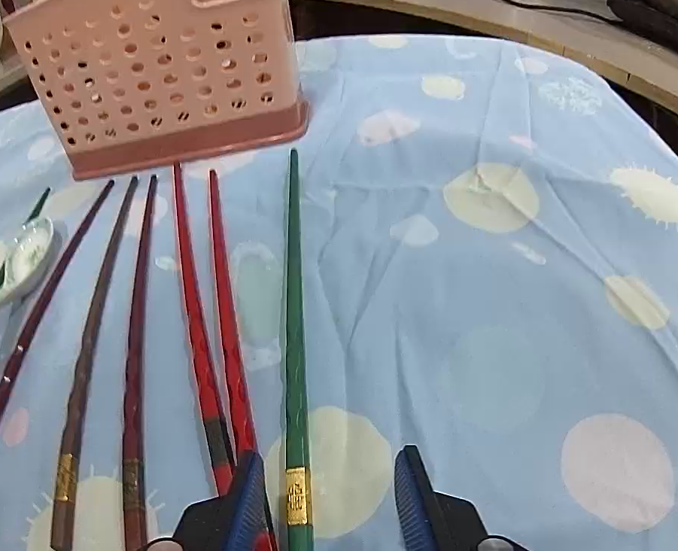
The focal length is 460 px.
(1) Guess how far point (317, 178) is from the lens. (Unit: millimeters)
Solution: 266 mm.
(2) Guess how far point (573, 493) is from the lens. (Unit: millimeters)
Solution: 129 mm.
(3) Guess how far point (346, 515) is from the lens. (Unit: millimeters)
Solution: 136 mm.
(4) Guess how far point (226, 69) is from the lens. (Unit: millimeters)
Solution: 268 mm.
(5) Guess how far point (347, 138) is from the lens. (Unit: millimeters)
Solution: 293 mm.
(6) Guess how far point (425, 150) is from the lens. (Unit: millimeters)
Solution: 273 mm.
